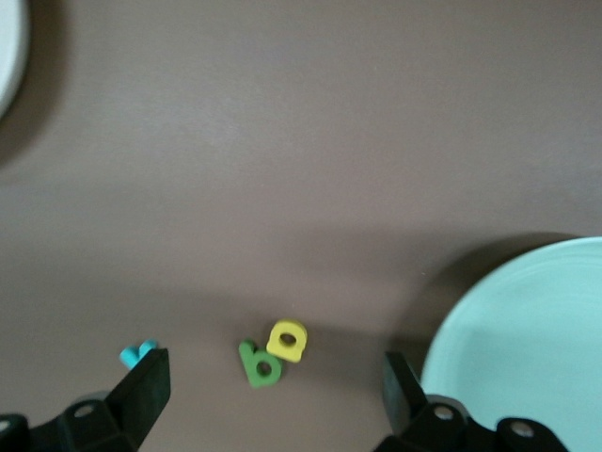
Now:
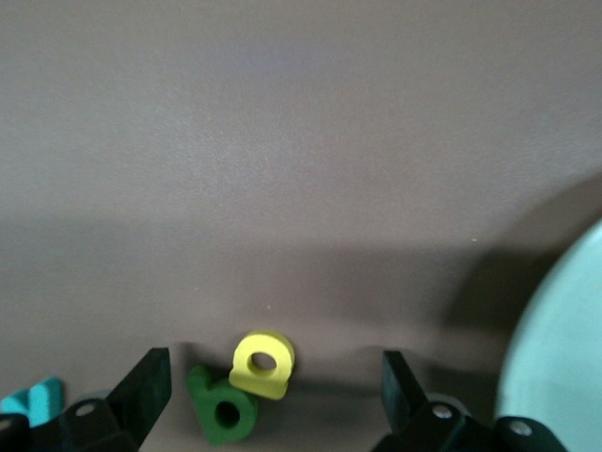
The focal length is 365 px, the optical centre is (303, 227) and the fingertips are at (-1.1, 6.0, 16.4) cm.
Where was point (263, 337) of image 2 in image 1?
[287, 324]
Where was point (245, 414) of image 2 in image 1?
[275, 369]
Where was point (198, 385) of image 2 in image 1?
[247, 350]
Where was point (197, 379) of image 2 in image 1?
[246, 346]
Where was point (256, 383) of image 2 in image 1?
[283, 351]
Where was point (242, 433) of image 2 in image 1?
[273, 380]
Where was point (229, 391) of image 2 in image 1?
[266, 355]
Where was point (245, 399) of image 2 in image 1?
[275, 360]
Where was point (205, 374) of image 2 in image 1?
[251, 343]
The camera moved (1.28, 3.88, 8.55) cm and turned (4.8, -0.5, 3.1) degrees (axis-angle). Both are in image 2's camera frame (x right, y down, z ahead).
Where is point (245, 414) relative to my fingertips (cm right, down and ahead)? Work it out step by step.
Same point in image 1: (275, 369)
Lens distortion: small
Without the rotation = (275, 369) rotated by (-4.8, 0.5, -3.1) degrees = (286, 407)
Parallax in x = 286 - 245 = 41 px
Pixels from centre = 286 - 303 = -17 px
Depth = (focal length * move right - pixels from centre * move ahead) / parallax = (365 * 1.28 - (-17) * 8.55) / 41 = (467.2 - (-145.35)) / 41 = 612.55 / 41 = 14.9 cm
Right of the camera = (x - centre x) * depth / focal length = (245 - 303) * 14.9 / 365 = -2.4 cm
Down from the camera = (y - centre y) * depth / focal length = (414 - 227) * 14.9 / 365 = 7.6 cm
Offset = (right, down, depth) - fingertips = (-2.4, 7.6, 14.9) - (-1.1, 6.0, 16.4) = (-1.3, 1.6, -1.5) cm
Is that point where the fingertips would close? maybe
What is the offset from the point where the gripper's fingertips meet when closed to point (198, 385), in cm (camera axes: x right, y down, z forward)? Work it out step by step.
Same point in image 1: (247, 350)
Lens distortion: small
Without the rotation = (247, 350) rotated by (-4.8, 0.5, -3.1) degrees = (256, 388)
Parallax in x = 256 - 198 = 58 px
Pixels from centre = 256 - 303 = -47 px
Depth = (focal length * move right - pixels from centre * move ahead) / parallax = (365 * 1.28 - (-47) * 8.55) / 58 = (467.2 - (-401.85)) / 58 = 869.05 / 58 = 15.0 cm
Right of the camera = (x - centre x) * depth / focal length = (198 - 303) * 15.0 / 365 = -4.3 cm
Down from the camera = (y - centre y) * depth / focal length = (385 - 227) * 15.0 / 365 = 6.5 cm
Offset = (right, down, depth) - fingertips = (-4.3, 6.5, 15.0) - (-1.1, 6.0, 16.4) = (-3.2, 0.5, -1.4) cm
Is that point where the fingertips would close? maybe
